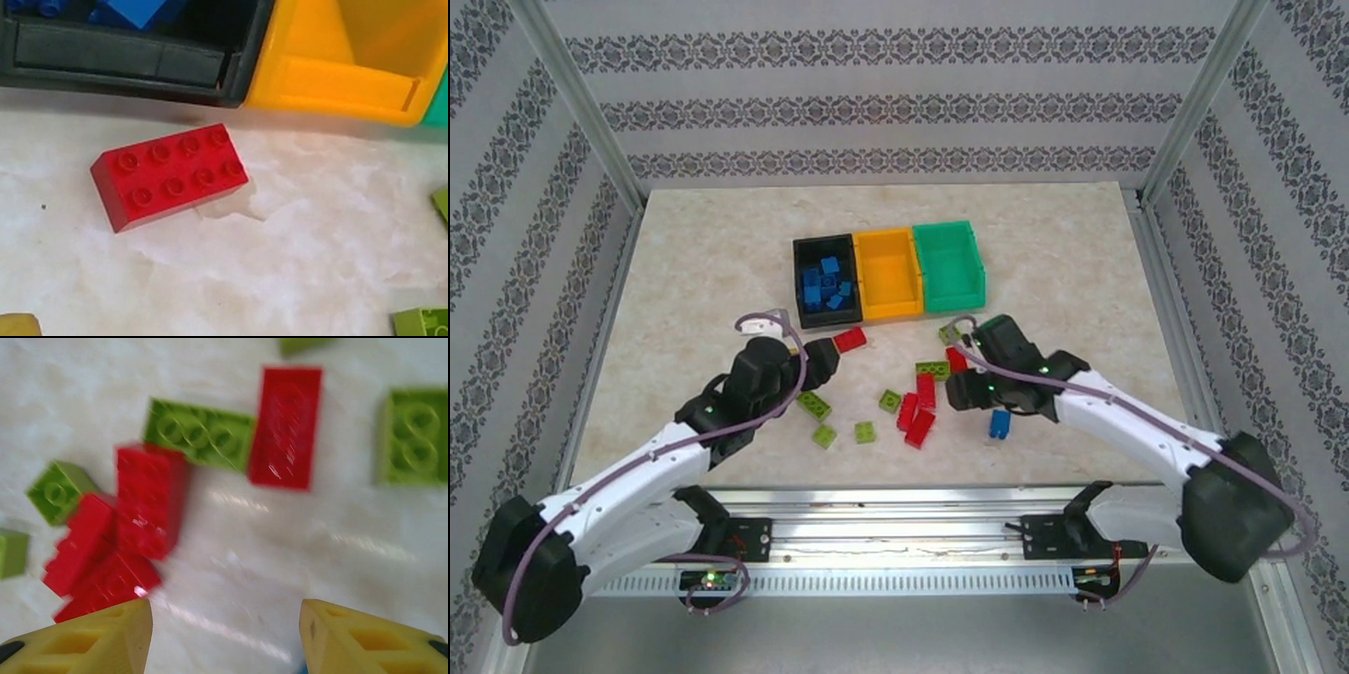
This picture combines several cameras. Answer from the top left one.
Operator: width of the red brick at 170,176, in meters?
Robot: 0.032 meters
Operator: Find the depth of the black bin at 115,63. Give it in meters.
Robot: 0.234 meters
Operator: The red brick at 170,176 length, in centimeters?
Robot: 6.6 centimeters
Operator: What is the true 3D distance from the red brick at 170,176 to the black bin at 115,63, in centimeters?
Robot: 5.3 centimeters
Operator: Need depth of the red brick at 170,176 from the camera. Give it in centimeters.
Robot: 24.1 centimeters
